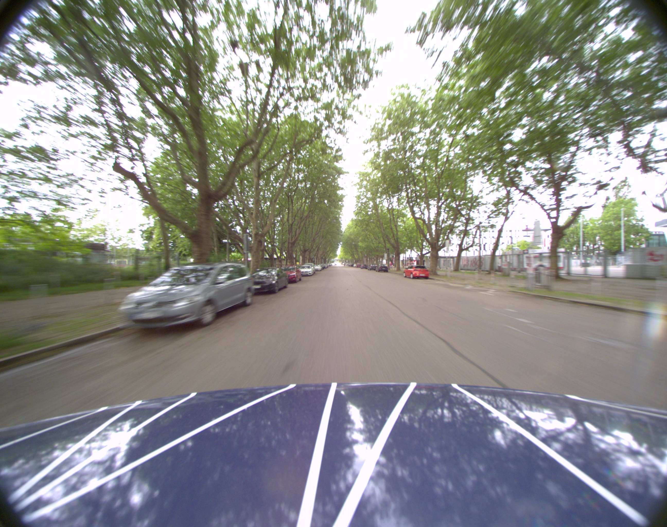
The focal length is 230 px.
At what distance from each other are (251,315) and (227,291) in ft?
3.86

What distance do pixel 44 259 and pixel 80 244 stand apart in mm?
11097

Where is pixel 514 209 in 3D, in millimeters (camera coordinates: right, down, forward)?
(21758, -6811, 28318)

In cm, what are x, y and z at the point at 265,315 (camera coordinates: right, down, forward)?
(-229, 163, 777)

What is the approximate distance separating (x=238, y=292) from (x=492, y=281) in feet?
67.8

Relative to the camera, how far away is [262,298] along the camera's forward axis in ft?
39.2

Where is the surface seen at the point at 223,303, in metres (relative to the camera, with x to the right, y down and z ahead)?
(-3.32, 1.12, 6.99)

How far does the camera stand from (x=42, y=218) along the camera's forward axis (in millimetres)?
20018

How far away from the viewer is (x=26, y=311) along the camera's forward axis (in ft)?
25.7

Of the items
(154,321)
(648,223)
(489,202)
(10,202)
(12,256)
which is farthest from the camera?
(648,223)

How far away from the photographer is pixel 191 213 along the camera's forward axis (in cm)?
3156

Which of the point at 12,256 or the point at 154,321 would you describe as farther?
the point at 12,256

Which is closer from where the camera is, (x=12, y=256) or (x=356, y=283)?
(x=12, y=256)

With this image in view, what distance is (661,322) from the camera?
6.87m

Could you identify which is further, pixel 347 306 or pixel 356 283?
pixel 356 283

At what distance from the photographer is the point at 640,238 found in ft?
190

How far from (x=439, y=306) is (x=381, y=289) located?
546 cm

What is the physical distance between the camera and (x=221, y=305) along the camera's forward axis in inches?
270

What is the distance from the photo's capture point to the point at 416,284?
18.4 meters

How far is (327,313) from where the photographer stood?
784cm

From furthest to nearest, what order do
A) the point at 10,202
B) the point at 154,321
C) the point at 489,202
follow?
the point at 489,202 → the point at 10,202 → the point at 154,321

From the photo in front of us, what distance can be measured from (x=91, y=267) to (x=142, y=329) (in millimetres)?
16506

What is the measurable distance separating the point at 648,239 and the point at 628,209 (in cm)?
895
